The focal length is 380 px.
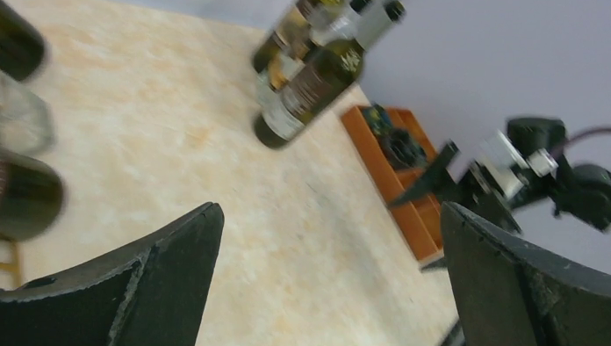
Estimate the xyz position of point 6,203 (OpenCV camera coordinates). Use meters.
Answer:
(-0.214, 0.021, 0.284)

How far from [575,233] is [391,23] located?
2.132ft

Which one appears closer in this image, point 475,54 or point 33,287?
point 33,287

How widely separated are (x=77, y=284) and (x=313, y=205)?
0.554 meters

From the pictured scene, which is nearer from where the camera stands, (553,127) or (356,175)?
(553,127)

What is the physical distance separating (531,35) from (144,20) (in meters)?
0.766

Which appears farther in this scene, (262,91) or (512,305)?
(262,91)

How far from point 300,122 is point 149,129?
0.687 ft

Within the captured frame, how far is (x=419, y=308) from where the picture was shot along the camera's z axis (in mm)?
658

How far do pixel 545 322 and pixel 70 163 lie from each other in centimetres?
45.4

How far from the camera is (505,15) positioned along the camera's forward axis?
805 mm

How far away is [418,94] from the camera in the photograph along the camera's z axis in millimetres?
960

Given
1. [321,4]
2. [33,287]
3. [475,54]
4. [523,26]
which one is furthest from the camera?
[475,54]

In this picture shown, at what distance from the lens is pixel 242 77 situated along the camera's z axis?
0.680m

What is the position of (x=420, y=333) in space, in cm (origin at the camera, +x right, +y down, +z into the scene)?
(19.0, 26.5, 62.3)

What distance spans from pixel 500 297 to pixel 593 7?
0.883 meters

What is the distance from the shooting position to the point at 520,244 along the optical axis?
9.7 centimetres

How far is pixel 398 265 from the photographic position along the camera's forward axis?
68.3 cm

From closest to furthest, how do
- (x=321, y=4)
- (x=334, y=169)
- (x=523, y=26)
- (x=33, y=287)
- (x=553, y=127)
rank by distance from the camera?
1. (x=33, y=287)
2. (x=553, y=127)
3. (x=321, y=4)
4. (x=334, y=169)
5. (x=523, y=26)

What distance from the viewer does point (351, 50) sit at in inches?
19.93

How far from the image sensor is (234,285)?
462 mm

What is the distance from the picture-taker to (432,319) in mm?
664

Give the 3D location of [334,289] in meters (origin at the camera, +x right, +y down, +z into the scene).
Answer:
(0.044, 0.170, 0.559)
